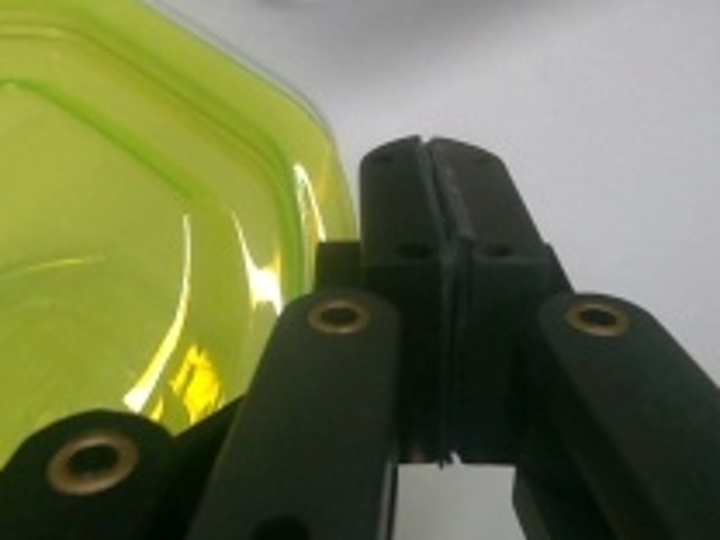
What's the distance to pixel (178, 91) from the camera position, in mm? I'd say 177 millimetres.
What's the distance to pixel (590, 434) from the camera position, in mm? I'd say 65 millimetres.
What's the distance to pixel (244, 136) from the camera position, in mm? I'd say 172 millimetres.
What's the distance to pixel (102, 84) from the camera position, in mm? I'd say 178 millimetres.
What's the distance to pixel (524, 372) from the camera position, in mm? I'd say 82 millimetres.
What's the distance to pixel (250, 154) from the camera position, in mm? I'd say 171 millimetres.
